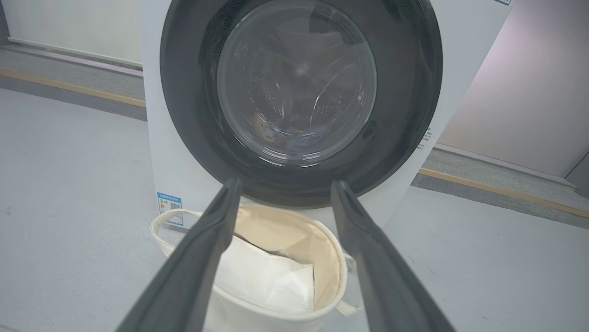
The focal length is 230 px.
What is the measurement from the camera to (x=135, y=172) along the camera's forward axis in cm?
88.2

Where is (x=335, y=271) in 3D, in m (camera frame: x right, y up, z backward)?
(0.083, -0.216, -0.466)

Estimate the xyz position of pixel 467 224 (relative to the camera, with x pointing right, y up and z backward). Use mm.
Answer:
(798, -272, -1031)

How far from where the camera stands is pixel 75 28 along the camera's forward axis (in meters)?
1.206

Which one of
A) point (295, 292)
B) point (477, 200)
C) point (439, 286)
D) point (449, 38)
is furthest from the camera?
point (477, 200)

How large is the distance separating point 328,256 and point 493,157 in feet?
5.199

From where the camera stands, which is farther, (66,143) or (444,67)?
(66,143)

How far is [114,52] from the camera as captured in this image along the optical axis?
4.151 ft

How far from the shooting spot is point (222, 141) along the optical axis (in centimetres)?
46.5

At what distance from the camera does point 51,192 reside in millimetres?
710

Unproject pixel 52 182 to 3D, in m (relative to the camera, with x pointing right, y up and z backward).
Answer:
(-0.846, -0.058, -0.745)

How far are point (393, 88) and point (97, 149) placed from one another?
1172 millimetres

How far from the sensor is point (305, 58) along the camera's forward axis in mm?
411

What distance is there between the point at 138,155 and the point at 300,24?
93.3cm

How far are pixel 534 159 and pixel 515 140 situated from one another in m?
0.224

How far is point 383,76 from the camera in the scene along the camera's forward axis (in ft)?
1.236

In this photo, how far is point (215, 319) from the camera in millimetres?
407

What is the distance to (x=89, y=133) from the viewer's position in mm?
1031

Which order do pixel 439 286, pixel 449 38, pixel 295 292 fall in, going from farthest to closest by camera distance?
1. pixel 439 286
2. pixel 295 292
3. pixel 449 38

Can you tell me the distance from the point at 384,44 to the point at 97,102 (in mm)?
1566

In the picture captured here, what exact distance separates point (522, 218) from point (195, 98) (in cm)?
165.2

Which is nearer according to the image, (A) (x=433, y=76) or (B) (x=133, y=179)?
(A) (x=433, y=76)

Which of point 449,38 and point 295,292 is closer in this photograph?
point 449,38
